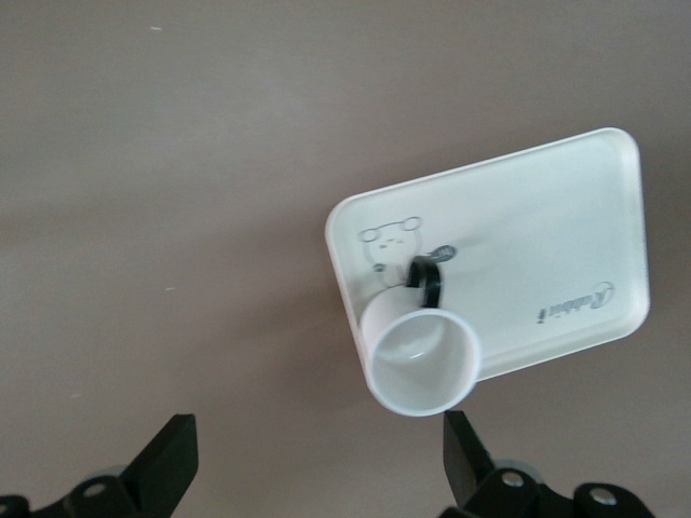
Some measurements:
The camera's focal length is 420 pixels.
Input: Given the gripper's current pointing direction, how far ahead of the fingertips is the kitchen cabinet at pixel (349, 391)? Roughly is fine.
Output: not in view
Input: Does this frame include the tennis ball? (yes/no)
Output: no
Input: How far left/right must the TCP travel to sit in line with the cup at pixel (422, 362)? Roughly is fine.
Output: right: 85 mm
